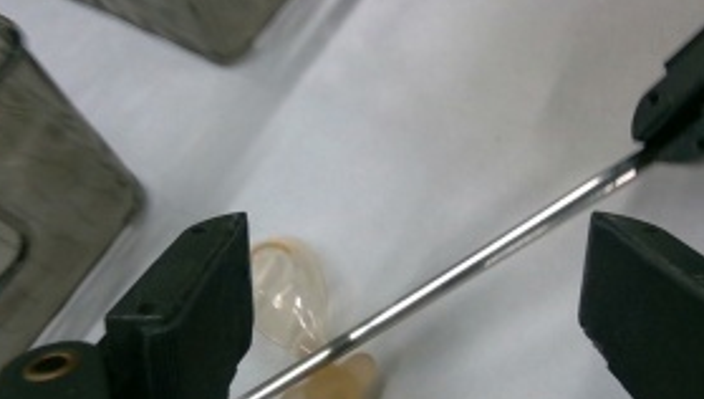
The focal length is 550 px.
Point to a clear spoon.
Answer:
(311,321)

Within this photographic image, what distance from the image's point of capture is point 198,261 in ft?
0.268

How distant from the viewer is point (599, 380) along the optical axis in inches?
6.05

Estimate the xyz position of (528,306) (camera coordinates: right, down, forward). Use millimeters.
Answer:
(54, 33, 164)

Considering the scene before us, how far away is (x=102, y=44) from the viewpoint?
22.5 cm

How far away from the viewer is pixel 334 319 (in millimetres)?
168

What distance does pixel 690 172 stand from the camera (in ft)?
0.588

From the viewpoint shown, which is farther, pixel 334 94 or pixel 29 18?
pixel 29 18

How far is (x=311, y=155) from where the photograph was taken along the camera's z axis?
0.194 m

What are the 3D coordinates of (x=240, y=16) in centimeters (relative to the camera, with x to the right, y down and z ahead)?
(-4.0, -6.6, 20.0)

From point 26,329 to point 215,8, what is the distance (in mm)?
117

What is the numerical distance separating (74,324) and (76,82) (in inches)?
3.82

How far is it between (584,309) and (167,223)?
0.452 ft

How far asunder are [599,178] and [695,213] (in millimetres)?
44

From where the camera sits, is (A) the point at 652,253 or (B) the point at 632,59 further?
(B) the point at 632,59

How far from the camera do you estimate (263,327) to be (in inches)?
6.63

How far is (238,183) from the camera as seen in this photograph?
0.629 feet

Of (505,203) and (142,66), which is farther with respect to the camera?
(142,66)
